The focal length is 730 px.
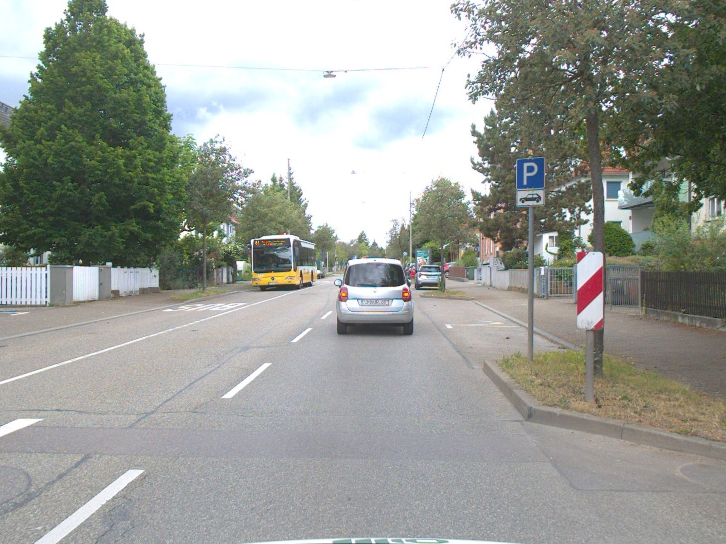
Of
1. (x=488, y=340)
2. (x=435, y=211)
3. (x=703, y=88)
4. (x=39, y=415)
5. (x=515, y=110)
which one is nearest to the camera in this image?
(x=39, y=415)

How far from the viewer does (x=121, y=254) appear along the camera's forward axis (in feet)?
103

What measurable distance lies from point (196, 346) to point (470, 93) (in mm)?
6730

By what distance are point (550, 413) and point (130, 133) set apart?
90.0 feet

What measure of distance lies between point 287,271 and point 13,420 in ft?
114

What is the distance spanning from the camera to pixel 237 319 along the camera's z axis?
19.1 m

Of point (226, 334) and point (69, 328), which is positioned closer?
point (226, 334)

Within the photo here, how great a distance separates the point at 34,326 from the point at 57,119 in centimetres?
1298

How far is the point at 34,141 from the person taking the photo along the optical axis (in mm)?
26695

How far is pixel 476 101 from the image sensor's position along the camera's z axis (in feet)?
32.4

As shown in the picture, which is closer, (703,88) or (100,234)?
(703,88)

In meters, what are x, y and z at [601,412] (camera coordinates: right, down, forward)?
(2.24, 1.27, 6.94)

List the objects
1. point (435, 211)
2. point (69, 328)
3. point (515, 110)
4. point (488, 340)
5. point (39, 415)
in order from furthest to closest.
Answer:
point (435, 211) → point (69, 328) → point (488, 340) → point (515, 110) → point (39, 415)

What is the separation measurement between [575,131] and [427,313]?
12.6 metres

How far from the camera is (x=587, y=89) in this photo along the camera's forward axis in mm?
8031

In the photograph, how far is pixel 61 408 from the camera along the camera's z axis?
7.55 metres

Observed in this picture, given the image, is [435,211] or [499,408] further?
[435,211]

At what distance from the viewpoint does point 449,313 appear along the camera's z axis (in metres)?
21.6

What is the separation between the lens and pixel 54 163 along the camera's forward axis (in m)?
26.7

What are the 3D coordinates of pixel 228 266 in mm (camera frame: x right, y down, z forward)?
(-9620, -374, 52241)

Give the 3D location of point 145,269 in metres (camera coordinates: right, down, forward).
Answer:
(-9.95, -0.14, 33.40)

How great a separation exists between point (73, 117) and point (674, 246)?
22256 millimetres

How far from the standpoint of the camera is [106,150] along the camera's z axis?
27.5 meters
